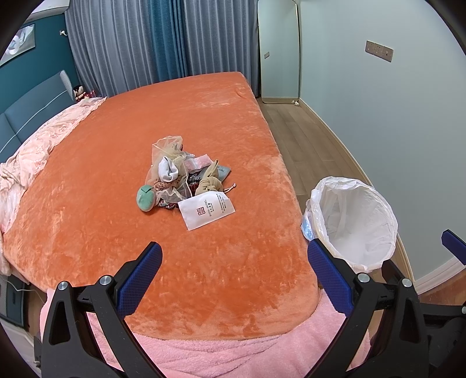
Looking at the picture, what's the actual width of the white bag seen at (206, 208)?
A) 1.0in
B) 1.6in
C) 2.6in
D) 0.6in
C
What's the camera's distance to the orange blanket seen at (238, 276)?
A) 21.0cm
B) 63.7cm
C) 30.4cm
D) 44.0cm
C
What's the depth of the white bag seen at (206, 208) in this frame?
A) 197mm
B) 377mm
B
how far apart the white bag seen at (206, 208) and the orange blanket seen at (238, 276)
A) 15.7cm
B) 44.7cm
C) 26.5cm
A
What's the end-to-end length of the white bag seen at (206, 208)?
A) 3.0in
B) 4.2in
B
